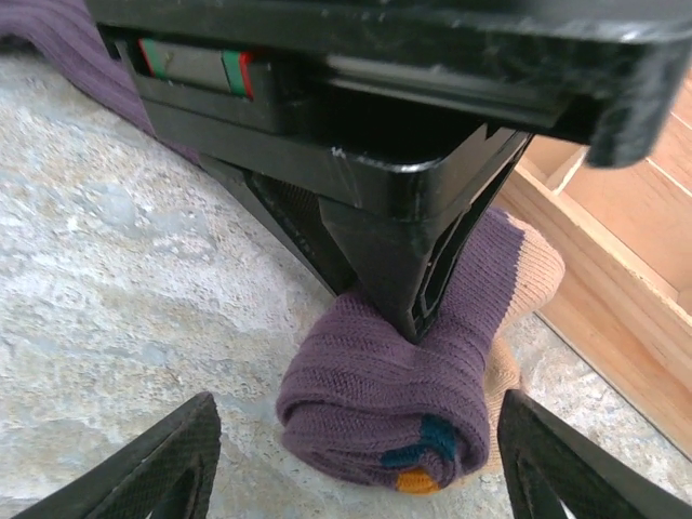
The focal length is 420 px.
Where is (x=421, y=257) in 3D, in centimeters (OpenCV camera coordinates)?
(1.2, 0.0, 6.9)

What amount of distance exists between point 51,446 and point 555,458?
4.81 inches

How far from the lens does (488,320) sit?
134 mm

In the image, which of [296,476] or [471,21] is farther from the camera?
[296,476]

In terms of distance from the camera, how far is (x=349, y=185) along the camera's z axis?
2.47 inches

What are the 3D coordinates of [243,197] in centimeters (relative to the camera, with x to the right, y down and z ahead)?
(-2.2, -1.3, 8.8)

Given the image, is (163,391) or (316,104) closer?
(316,104)

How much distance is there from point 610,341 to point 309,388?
151mm

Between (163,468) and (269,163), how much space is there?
0.175 feet

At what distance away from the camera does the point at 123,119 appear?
0.180 metres

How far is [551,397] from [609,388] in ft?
0.130

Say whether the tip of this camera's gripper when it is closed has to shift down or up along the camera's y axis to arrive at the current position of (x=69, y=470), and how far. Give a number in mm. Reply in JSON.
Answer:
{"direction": "down", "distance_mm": 21}

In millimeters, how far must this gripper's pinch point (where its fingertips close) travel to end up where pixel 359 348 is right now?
23

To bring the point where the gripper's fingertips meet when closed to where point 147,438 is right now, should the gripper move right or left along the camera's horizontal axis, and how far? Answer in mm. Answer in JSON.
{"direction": "left", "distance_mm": 36}

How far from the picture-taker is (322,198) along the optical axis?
0.070 metres

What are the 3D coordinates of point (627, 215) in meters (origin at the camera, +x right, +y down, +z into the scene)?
(0.173, -0.028, 0.261)

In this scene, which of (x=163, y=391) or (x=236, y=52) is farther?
(x=163, y=391)

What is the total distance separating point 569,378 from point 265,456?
0.144 meters

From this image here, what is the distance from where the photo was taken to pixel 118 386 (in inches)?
4.92

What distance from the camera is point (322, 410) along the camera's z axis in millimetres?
116

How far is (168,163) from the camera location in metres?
0.176

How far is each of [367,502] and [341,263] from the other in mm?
78

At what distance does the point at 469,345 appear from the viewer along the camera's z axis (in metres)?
0.127

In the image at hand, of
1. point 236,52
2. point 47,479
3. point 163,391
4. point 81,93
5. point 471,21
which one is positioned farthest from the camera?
point 81,93

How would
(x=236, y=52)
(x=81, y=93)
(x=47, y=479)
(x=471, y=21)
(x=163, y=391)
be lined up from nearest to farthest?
(x=471, y=21) < (x=236, y=52) < (x=47, y=479) < (x=163, y=391) < (x=81, y=93)

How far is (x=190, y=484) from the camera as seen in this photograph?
82mm

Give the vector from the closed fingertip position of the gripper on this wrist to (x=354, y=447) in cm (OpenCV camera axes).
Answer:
(-0.1, 1.5, 1.8)
